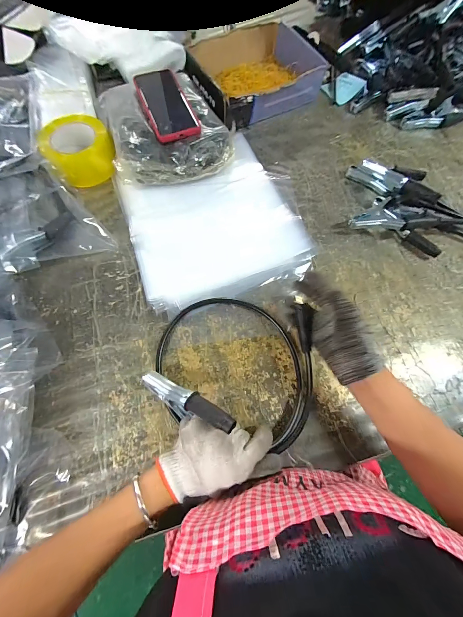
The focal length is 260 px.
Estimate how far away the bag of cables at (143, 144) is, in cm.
49.4
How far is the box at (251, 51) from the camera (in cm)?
56.3
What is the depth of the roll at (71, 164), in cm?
47.7
